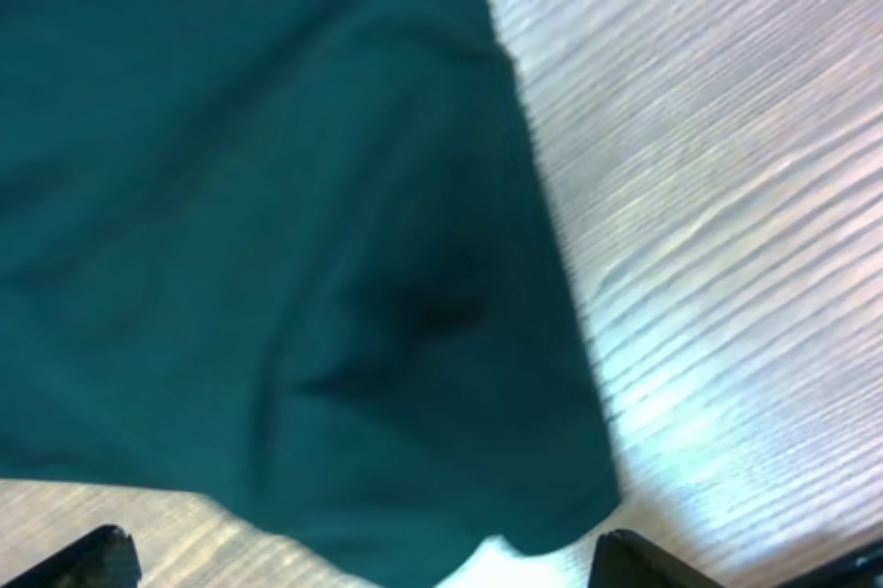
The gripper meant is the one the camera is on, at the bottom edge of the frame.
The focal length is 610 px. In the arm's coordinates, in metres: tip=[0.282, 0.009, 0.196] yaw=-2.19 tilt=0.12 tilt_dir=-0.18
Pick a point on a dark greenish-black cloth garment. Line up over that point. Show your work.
Dark greenish-black cloth garment: pixel (165, 262)
Where the gripper would land: (387, 273)
Offset right in the image ≈ -0.107 m
Offset up in the image ≈ 0.004 m
Image right, in the arm's axes = (cos(yaw), sin(yaw)) = (cos(-2.19), sin(-2.19)) = (-0.580, -0.814)
Image up, in the arm's axes = (-sin(yaw), cos(yaw)) = (0.814, -0.580)
Move = offset right * image right + offset up * image up = -0.107 * (-0.580, -0.814) + 0.004 * (0.814, -0.580) = (0.065, 0.085) m
Target = tip + move = (0.282, 0.009) + (0.065, 0.085) = (0.347, 0.094) m
Length of the move = sqrt(0.065^2 + 0.085^2) = 0.107 m
Lined up before moving (within 0.02 m)? 0.107 >= 0.02, so no
